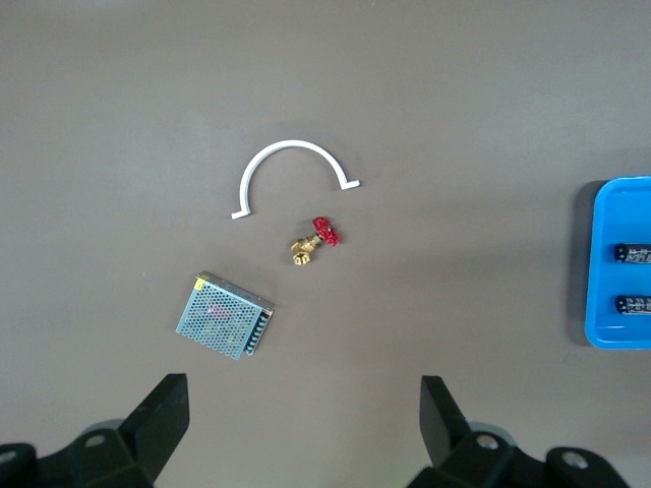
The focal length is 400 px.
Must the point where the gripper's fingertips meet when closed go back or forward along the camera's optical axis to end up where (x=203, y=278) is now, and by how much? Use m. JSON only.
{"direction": "forward", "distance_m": 0.446}

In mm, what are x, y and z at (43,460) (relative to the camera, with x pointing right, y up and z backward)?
(-77, -57, -105)

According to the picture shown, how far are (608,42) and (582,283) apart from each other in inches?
14.02

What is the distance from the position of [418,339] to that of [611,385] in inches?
13.09

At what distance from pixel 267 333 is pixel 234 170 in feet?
0.889

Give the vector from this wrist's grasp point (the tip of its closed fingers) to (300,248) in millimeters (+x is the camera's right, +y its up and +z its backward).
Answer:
(-32, 62, -434)

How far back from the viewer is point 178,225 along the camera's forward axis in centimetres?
63.0

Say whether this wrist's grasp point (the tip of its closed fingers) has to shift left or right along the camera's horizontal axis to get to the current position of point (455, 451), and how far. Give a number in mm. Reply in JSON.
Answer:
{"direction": "right", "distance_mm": 44}

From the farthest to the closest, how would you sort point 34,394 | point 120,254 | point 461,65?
1. point 34,394
2. point 120,254
3. point 461,65

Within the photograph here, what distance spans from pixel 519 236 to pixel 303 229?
1.106 feet

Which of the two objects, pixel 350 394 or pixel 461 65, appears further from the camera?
pixel 350 394

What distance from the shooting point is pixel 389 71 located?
57.8 centimetres

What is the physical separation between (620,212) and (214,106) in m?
0.642

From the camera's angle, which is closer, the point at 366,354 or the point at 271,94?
the point at 271,94

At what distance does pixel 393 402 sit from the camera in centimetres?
66.8

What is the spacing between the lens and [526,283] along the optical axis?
62.5 centimetres

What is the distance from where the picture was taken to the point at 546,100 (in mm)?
577

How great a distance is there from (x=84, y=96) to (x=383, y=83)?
45.7 cm

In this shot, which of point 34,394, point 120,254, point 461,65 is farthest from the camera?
point 34,394

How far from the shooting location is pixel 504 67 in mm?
572

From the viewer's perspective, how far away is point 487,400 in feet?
2.170

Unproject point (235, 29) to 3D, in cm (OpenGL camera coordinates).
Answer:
(-13.7, 32.2, -57.6)

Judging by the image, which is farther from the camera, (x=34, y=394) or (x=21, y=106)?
(x=34, y=394)

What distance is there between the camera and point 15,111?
60.8 cm

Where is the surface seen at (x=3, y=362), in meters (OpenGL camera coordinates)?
(-0.566, -0.199, -0.682)

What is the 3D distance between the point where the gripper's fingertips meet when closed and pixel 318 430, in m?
0.578

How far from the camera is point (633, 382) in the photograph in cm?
64.7
